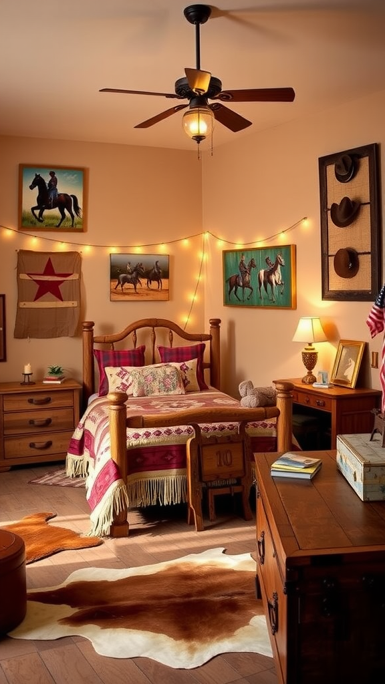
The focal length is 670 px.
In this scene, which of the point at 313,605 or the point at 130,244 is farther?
the point at 130,244

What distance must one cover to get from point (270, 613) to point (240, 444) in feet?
6.01

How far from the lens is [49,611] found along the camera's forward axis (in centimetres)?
305

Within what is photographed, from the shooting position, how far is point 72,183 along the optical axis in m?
6.04

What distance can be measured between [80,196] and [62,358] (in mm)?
1480

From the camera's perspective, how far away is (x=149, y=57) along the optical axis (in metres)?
3.92

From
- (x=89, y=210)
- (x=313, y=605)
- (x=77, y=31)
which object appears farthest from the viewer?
(x=89, y=210)

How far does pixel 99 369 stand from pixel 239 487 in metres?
2.18

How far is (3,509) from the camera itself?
4523 millimetres

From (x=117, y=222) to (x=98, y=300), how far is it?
0.75 metres

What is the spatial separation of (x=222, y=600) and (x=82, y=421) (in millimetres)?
2446

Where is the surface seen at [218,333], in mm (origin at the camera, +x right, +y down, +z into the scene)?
(249, -79, 6301)

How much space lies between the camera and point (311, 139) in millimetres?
5223

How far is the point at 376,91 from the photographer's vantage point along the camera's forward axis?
15.0ft

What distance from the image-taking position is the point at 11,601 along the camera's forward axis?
2854 millimetres

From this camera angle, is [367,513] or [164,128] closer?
[367,513]

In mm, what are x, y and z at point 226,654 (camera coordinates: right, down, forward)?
(139, 1266, 2705)

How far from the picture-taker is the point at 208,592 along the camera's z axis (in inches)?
126

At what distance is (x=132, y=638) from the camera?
9.21 feet

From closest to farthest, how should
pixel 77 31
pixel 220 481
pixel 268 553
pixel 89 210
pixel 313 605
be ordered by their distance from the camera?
1. pixel 313 605
2. pixel 268 553
3. pixel 77 31
4. pixel 220 481
5. pixel 89 210

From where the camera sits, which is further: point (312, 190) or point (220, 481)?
point (312, 190)

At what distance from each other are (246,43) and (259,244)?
2.31 meters

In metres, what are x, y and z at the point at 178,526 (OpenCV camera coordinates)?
(-0.09, 1.16, 4.21)
